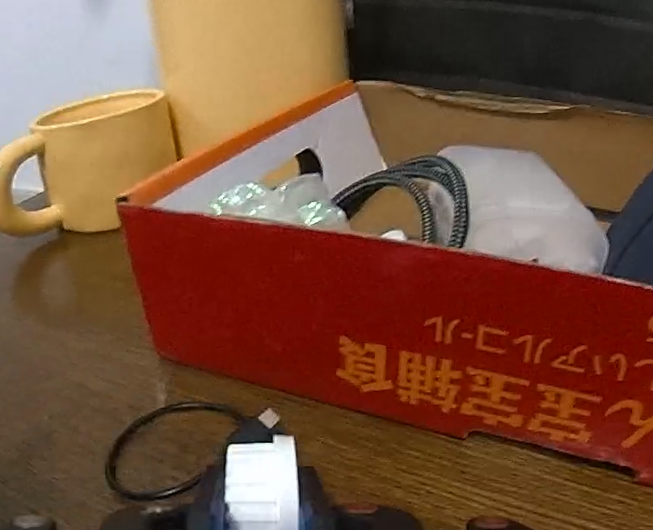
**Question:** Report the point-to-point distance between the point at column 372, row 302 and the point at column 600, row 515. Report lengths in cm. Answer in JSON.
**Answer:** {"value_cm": 9.7}

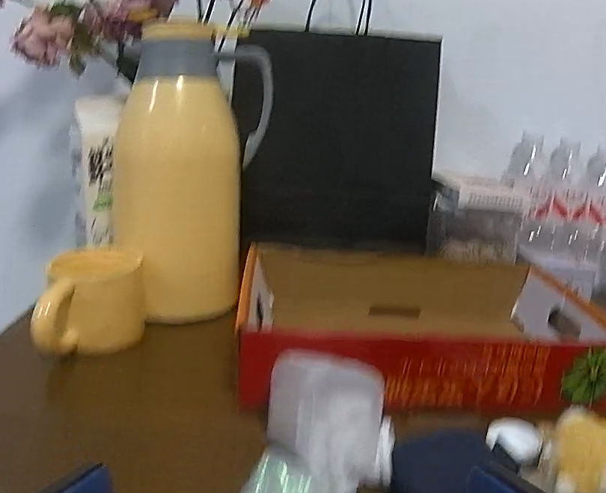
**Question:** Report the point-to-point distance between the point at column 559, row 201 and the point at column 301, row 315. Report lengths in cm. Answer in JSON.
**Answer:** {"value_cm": 42.6}

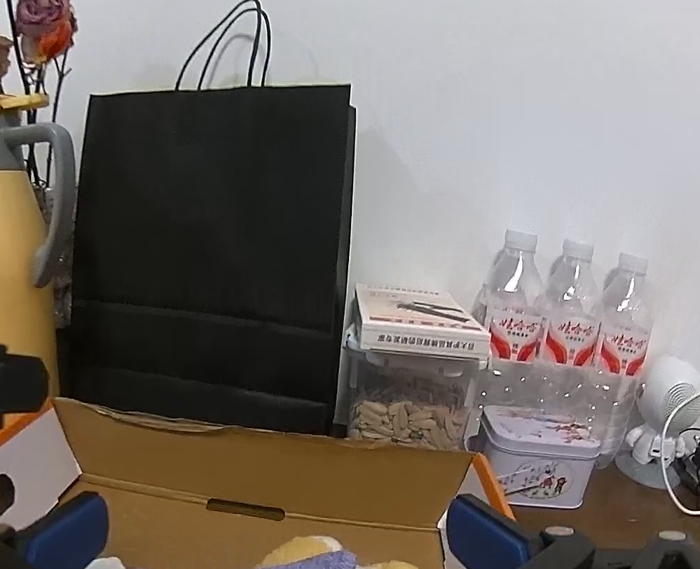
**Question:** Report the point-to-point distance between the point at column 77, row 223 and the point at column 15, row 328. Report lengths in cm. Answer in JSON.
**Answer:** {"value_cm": 14.1}

